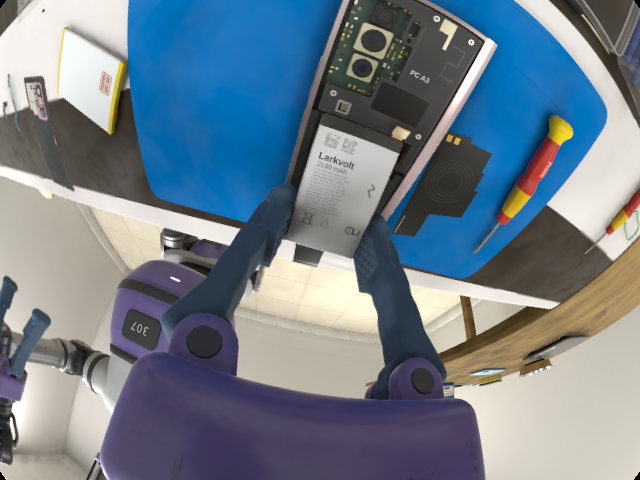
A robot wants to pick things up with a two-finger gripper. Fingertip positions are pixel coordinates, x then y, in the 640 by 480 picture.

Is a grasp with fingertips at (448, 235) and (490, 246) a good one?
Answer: No

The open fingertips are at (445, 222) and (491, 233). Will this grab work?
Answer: No

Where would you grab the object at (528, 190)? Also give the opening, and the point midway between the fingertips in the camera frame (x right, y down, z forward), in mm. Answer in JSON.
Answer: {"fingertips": [[489, 177], [539, 199]], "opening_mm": 52, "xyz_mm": [128, -33, 115]}

